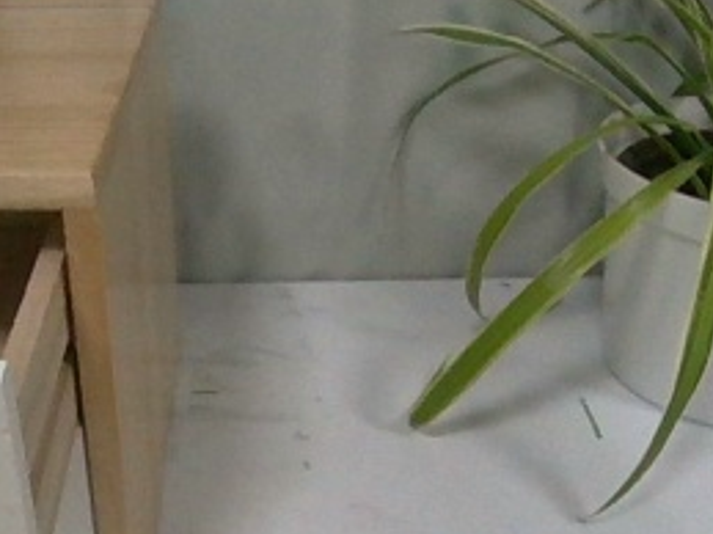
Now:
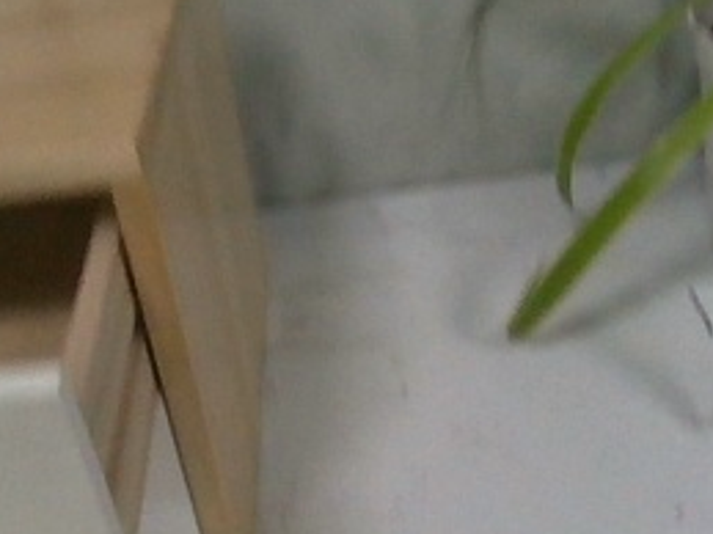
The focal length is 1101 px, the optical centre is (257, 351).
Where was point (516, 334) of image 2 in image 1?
[416, 422]
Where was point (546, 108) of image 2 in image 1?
[460, 217]
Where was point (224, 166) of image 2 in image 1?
[156, 226]
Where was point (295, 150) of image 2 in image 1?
[219, 228]
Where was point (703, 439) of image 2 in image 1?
[587, 533]
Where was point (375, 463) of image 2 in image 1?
[274, 530]
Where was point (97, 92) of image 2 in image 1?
[55, 124]
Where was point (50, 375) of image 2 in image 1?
out of view
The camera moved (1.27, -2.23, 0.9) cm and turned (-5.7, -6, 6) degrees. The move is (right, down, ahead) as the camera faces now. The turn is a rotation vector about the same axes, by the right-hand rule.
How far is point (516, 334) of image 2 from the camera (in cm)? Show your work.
Match in image 1: (416, 422)
Lens distortion: small
Corrected for the turn = (416, 422) rotated by (5.7, 6, -6) degrees = (537, 289)
Shift in y = 289 − 334 = -45 px
Pixels from centre = 289 − 351 = -62 px
Depth = (focal length × move down − pixels from centre × move ahead) / shift = (1101 × (-2.23) − (-62) × 0.9) / (-45) = (-2455.23 − (-55.8)) / (-45) = -2399.43 / (-45) = 53.3 cm
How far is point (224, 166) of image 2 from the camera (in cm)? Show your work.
Match in image 1: (156, 226)
Lens distortion: small
Corrected for the turn = (156, 226) rotated by (5.7, 6, -6) degrees = (252, 120)
Shift in y = 120 − 166 = -46 px
Pixels from centre = 120 − 351 = -231 px
Depth = (focal length × move down − pixels from centre × move ahead) / shift = (1101 × (-2.23) − (-231) × 0.9) / (-46) = (-2455.23 − (-207.9)) / (-46) = -2247.33 / (-46) = 48.9 cm
